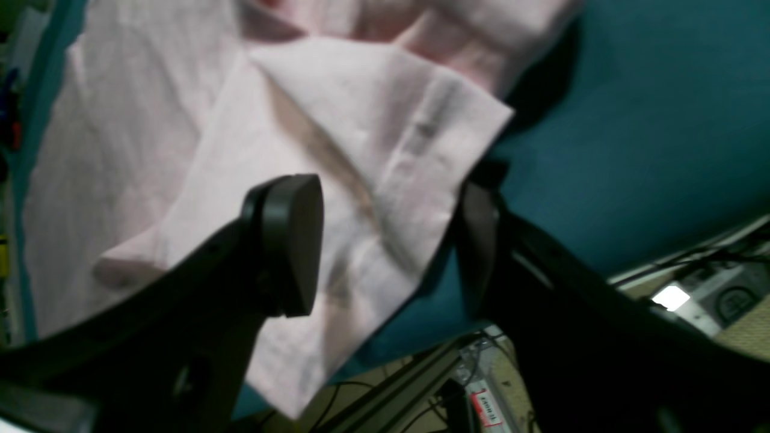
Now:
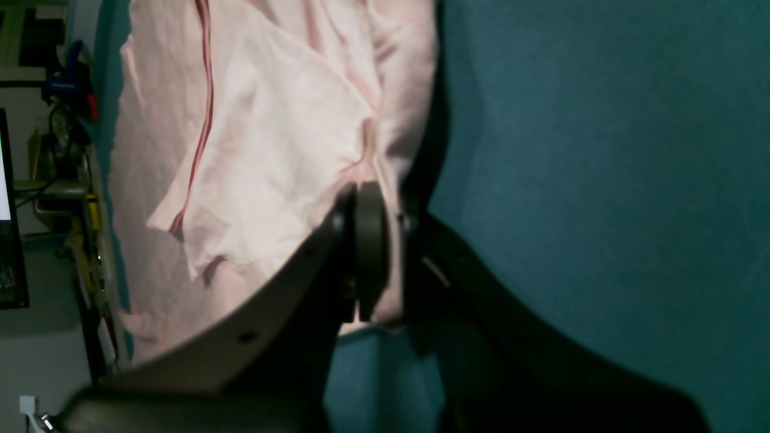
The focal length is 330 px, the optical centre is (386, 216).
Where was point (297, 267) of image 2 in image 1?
on the gripper
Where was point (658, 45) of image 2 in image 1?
out of view
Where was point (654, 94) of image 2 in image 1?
out of view
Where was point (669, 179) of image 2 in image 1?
out of view
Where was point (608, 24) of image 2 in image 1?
out of view
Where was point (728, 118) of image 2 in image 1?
out of view
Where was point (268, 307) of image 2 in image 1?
on the gripper
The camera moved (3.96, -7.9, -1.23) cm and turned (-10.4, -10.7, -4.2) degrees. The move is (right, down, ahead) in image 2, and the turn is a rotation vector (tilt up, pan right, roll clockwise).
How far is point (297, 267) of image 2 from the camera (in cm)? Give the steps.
Match in image 1: it moves with the camera, so can't triangulate
Depth ≈ 7.9 cm
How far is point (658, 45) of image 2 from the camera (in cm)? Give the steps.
Match in image 1: out of view, so can't triangulate
Depth ≈ 7.2 cm
